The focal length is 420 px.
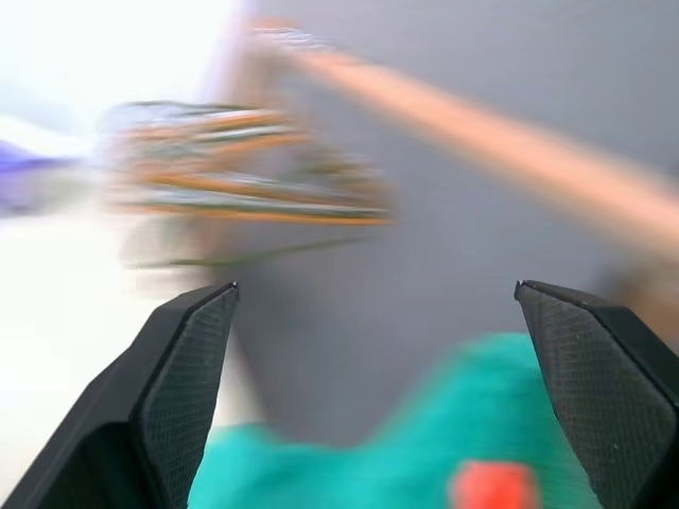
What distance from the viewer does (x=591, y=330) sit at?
75 millimetres

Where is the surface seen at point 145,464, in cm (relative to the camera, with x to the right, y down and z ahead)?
(-2.8, 3.1, 6.1)

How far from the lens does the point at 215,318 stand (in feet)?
0.293

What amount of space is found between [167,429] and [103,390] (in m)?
0.011

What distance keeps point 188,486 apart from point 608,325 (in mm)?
80

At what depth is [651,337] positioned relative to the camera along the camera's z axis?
0.226 ft

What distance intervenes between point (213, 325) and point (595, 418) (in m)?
0.075

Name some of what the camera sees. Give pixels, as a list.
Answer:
- teal cloth (424, 466)

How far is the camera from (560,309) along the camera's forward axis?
8.6 centimetres

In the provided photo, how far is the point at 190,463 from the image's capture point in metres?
0.074

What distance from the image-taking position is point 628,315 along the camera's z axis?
2.92 inches

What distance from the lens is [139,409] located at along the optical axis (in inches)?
2.31

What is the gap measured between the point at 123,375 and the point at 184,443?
0.017 m

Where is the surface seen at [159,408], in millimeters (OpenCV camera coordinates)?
(-27, 23, 62)

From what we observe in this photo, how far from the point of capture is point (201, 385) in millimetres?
79
